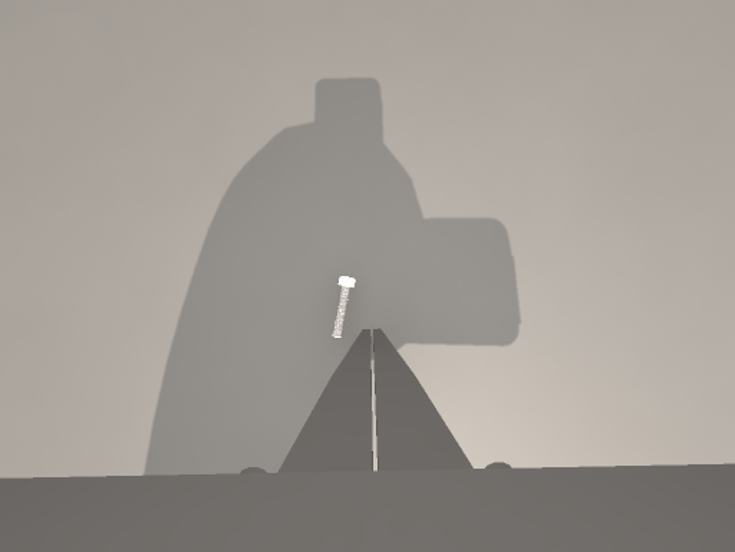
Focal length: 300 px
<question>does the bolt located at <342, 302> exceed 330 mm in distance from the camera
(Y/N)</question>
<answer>N.</answer>
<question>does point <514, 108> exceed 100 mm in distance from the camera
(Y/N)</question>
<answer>Y.</answer>
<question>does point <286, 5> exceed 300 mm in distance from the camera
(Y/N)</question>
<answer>N.</answer>
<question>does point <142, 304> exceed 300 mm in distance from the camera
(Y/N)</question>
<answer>N.</answer>
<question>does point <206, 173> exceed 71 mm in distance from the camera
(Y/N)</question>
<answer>Y.</answer>
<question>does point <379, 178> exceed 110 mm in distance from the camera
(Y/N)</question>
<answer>Y.</answer>
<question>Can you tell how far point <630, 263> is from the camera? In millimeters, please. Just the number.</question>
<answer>128</answer>
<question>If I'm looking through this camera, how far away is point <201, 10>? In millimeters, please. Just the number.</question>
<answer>167</answer>
